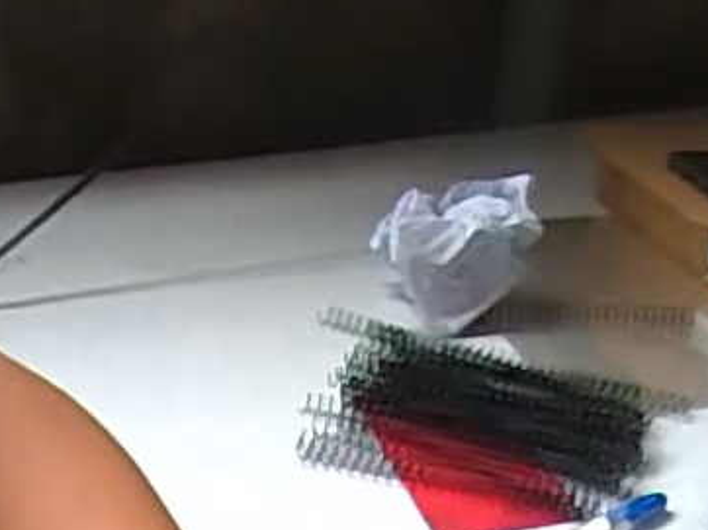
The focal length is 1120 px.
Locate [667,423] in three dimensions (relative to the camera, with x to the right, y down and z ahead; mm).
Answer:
(176, 89, 613)

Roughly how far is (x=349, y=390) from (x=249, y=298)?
0.129m

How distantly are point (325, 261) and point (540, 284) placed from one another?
14.5 cm

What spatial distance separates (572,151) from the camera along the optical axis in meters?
0.952

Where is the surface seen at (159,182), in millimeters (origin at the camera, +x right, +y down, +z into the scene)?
(-143, -59, 857)

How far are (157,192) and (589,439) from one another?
40.5 centimetres

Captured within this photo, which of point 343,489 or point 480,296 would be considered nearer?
point 343,489

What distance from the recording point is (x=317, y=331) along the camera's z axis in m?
0.679

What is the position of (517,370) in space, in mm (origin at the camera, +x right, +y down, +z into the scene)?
(92, 59, 624)

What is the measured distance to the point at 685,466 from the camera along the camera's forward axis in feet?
1.884

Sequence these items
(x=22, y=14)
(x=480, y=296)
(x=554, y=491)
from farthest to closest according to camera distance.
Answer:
(x=22, y=14)
(x=480, y=296)
(x=554, y=491)

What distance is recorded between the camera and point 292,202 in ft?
2.826

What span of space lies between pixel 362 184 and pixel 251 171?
89 mm

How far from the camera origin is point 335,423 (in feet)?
1.926

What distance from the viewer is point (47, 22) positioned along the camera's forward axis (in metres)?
0.900

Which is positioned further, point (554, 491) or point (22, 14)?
point (22, 14)

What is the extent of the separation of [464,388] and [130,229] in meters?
0.296

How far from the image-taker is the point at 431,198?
2.425 feet

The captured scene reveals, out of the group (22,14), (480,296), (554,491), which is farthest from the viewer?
(22,14)

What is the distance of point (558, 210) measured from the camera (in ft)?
2.984

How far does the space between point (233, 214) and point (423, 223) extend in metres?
0.196

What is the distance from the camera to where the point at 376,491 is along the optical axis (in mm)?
553

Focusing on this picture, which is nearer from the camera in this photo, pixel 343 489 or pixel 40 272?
pixel 343 489
